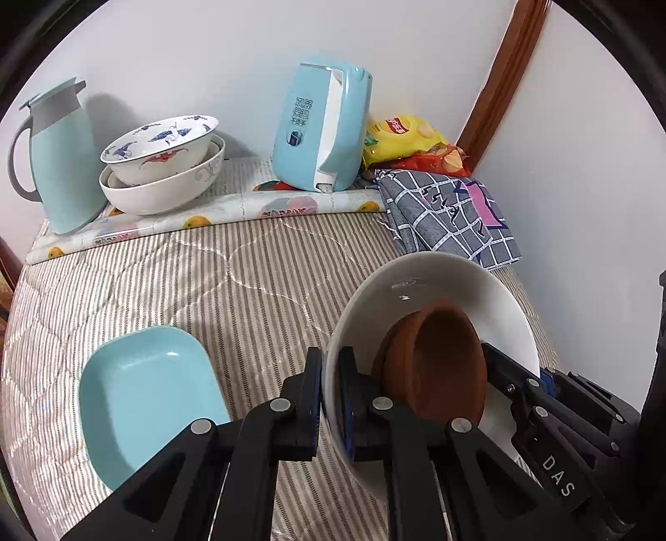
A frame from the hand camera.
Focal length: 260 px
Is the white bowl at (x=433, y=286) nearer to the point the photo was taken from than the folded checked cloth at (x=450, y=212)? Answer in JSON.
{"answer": true}
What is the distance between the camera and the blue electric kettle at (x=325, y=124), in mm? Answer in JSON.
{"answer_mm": 284}
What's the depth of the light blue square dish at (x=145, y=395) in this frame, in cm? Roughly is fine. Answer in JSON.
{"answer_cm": 17}
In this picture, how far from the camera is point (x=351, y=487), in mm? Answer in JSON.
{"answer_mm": 177}
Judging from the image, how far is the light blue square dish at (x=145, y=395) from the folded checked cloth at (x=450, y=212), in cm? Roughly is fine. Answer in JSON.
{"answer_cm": 47}
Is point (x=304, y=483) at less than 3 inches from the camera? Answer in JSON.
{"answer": false}
